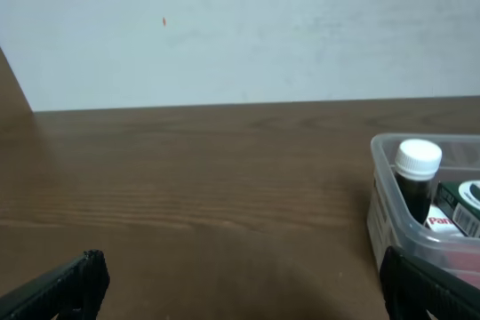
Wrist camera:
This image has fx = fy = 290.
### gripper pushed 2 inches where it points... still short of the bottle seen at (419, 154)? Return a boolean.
true

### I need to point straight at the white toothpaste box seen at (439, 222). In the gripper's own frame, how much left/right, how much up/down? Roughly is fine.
right by 7 inches, down by 4 inches

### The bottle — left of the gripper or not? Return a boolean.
false

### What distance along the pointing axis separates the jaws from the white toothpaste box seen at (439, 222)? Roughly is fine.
5 inches

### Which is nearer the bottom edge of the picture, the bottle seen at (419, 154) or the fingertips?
the fingertips

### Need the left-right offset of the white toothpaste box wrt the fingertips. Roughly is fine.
right by 7 inches

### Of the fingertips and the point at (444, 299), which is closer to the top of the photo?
the fingertips

